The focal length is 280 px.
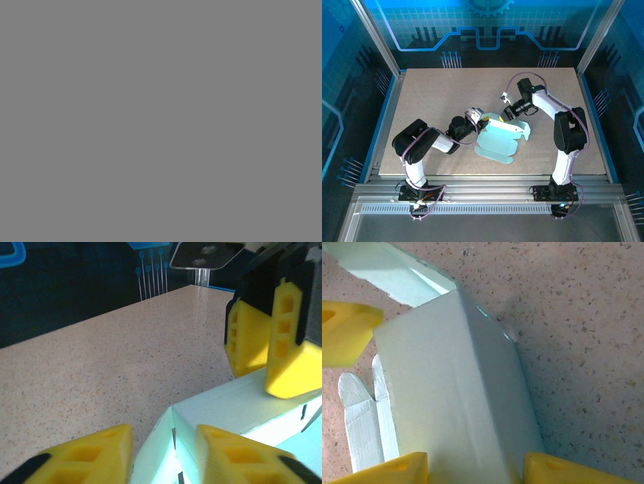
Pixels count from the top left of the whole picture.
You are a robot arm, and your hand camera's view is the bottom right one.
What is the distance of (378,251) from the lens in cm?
12.1

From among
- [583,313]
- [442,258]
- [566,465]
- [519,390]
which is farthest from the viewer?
[442,258]

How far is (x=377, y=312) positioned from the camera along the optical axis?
0.104m

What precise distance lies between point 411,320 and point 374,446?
0.606 feet

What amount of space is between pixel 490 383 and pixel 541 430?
9.7 centimetres

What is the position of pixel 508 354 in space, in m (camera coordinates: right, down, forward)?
(0.014, -0.005, 0.154)

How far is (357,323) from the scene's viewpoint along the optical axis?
101 millimetres

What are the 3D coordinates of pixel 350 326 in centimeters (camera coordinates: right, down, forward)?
(-4.9, -1.3, 10.0)

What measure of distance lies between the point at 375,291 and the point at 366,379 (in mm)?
86

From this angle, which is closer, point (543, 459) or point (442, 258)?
point (543, 459)

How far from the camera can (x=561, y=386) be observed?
6.93 inches

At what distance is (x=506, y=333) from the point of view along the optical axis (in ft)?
0.645

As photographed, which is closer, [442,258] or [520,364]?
[520,364]

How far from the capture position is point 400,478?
72 mm

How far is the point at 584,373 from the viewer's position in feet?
0.559

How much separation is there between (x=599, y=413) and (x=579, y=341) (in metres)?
0.044

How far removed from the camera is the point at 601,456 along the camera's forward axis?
0.162m
